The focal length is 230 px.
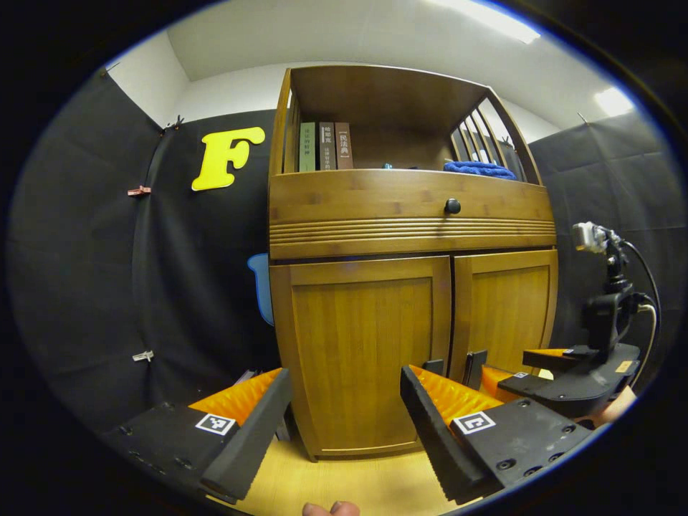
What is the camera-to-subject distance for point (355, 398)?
334 millimetres

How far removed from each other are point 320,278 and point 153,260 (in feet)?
2.485

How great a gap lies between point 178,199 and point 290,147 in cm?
55.3

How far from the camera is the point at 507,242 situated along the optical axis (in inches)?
13.13

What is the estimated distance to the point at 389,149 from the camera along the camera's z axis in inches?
28.56

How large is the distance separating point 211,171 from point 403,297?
82.4 centimetres

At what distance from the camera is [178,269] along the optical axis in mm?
676

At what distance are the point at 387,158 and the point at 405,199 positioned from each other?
0.493m

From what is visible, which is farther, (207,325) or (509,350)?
(207,325)

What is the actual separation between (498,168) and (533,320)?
1.292ft

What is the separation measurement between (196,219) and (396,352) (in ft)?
2.590

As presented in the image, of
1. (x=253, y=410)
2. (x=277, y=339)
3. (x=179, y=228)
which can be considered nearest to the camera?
(x=253, y=410)

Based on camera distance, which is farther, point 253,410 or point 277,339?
point 277,339

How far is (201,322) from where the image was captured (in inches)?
27.10

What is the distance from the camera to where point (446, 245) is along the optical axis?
1.094ft

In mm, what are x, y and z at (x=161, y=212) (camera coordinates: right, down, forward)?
(-703, -202, 660)

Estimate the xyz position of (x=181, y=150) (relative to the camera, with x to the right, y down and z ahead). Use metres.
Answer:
(-0.684, -0.520, 0.681)

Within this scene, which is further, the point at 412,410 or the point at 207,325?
the point at 207,325

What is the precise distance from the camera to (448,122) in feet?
2.100

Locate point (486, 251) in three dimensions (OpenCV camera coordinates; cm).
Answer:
(24.6, -1.3, 34.0)

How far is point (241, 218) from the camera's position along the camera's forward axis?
716mm

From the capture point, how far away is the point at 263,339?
0.717 meters

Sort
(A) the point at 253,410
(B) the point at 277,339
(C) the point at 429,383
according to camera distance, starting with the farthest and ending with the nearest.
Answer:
(B) the point at 277,339, (C) the point at 429,383, (A) the point at 253,410
